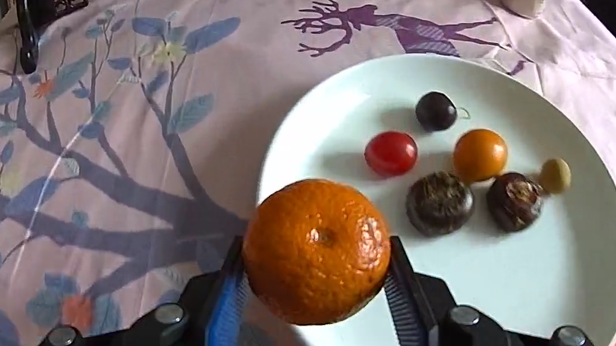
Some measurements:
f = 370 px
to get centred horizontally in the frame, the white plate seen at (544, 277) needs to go left.
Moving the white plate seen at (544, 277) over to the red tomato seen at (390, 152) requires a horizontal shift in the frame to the left.
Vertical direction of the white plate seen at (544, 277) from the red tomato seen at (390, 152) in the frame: down
